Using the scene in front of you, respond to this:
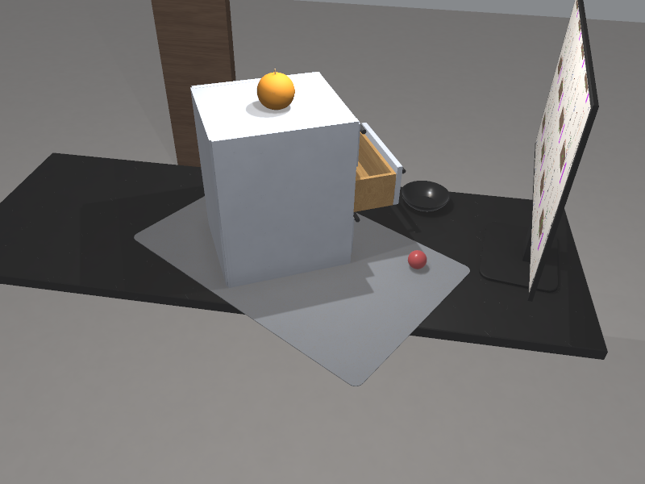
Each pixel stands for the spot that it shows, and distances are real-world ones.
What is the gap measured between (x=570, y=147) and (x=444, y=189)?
0.599 meters

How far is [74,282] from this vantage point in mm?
1247

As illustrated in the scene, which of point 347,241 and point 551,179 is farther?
point 347,241

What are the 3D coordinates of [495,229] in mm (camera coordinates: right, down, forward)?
(424, -31, 1406)

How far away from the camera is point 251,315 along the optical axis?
3.866 feet

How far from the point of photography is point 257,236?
1179 millimetres

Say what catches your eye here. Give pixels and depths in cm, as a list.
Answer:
- monitor (550, 171): 108.3 cm
- ball (417, 259): 127.0 cm
- bowl (425, 195): 152.6 cm

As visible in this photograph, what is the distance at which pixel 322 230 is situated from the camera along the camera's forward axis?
1224 mm

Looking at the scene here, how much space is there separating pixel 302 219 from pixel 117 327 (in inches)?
51.18

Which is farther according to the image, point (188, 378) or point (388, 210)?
point (188, 378)

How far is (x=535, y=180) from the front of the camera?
4.236ft

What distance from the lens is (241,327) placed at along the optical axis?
220.3 centimetres

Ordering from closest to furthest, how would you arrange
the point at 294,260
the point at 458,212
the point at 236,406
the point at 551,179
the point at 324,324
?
the point at 551,179, the point at 324,324, the point at 294,260, the point at 458,212, the point at 236,406

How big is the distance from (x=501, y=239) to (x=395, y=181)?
330 mm

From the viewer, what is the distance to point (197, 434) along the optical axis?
183.9cm

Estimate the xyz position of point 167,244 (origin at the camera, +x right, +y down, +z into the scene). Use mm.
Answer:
(-366, 5, 1354)

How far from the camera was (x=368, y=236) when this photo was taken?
54.66 inches

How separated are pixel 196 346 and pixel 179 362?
0.090m
